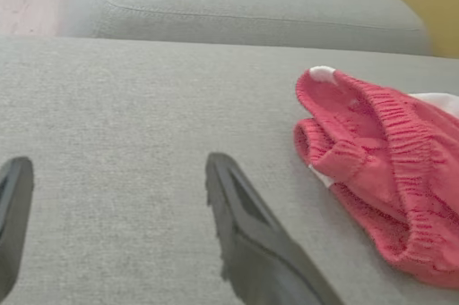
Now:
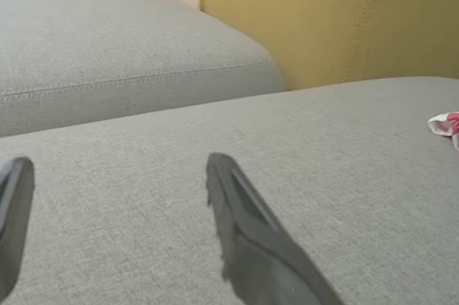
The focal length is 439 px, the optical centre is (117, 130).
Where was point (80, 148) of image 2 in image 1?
[253, 57]
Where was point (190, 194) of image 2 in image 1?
hidden
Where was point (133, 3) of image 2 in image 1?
out of view
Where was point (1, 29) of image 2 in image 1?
out of view
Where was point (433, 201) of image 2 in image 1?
out of view
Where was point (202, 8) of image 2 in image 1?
out of view
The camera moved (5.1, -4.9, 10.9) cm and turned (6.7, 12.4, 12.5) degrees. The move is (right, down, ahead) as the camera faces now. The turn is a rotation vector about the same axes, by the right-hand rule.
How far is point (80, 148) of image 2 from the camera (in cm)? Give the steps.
Match in image 1: (253, 57)
Lens distortion: small
Without the rotation = (253, 57) rotated by (-6.7, -12.4, -12.5) degrees = (141, 94)
Shift in x = 141 - 80 = 61 px
Pixels from centre = 141 - 117 = 24 px
Depth = (focal length · move right - pixels from centre · move ahead) / shift = (439 · 5.1 - 24 · 10.9) / 61 = (2238.9 - 261.6) / 61 = 1977.3 / 61 = 32.4 cm
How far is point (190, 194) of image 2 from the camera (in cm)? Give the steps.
Match in image 1: hidden, so can't triangulate
Estimated depth ≈ 26.6 cm
